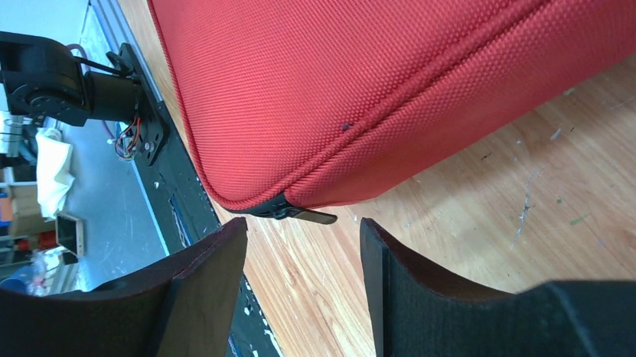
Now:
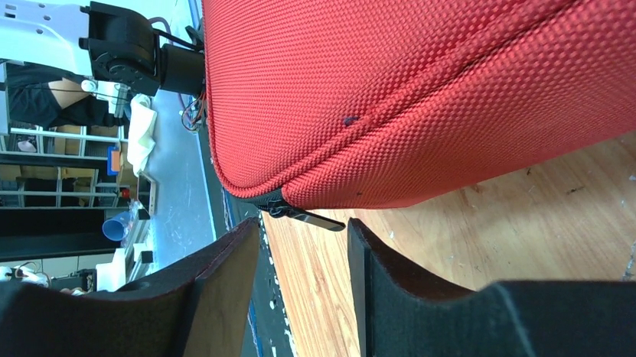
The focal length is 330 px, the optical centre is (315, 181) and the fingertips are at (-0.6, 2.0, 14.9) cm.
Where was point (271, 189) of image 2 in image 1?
[273, 195]
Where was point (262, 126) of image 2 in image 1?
[254, 135]
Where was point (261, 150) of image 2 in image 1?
[256, 161]
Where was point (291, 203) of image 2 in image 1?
[295, 204]
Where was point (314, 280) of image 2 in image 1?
[289, 275]
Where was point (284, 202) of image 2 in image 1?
[288, 204]
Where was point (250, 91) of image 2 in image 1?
[238, 108]
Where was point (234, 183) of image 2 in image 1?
[228, 197]
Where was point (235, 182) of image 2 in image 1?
[229, 195]
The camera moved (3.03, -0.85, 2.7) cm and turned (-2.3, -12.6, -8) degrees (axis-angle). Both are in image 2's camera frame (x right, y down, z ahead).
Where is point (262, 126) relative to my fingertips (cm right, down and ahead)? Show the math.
In image 1: (254, 135)
Lens distortion: small
With the camera's turn undone = (254, 135) rotated by (2.3, 12.6, 8) degrees = (335, 119)
Shift in x = 335 - 262 = 73 px
Pixels from centre = 335 - 315 = 20 px
Depth = (focal length * move right - pixels from centre * move ahead) / shift = (330 * 3.03 - 20 * 2.7) / 73 = (999.9 - 54) / 73 = 945.9 / 73 = 13.0 cm
Right of the camera = (x - centre x) * depth / focal length = (262 - 315) * 13.0 / 330 = -2.1 cm
Down from the camera = (y - centre y) * depth / focal length = (126 - 181) * 13.0 / 330 = -2.2 cm
Offset = (right, down, depth) - fingertips = (-2.1, -2.2, 13.0) - (-0.6, 2.0, 14.9) = (-1.5, -4.2, -1.9) cm
Would closing now pinch that exact spot? no
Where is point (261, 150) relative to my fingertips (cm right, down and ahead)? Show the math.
In image 1: (256, 161)
Lens distortion: small
With the camera's turn undone = (256, 161) rotated by (2.3, 12.6, 8) degrees = (333, 145)
Shift in x = 333 - 261 = 72 px
Pixels from centre = 333 - 315 = 18 px
Depth = (focal length * move right - pixels from centre * move ahead) / shift = (330 * 3.03 - 18 * 2.7) / 72 = (999.9 - 48.6) / 72 = 951.3 / 72 = 13.2 cm
Right of the camera = (x - centre x) * depth / focal length = (261 - 315) * 13.2 / 330 = -2.2 cm
Down from the camera = (y - centre y) * depth / focal length = (150 - 181) * 13.2 / 330 = -1.2 cm
Offset = (right, down, depth) - fingertips = (-2.2, -1.2, 13.2) - (-0.6, 2.0, 14.9) = (-1.6, -3.2, -1.7) cm
Would closing now pinch that exact spot? no
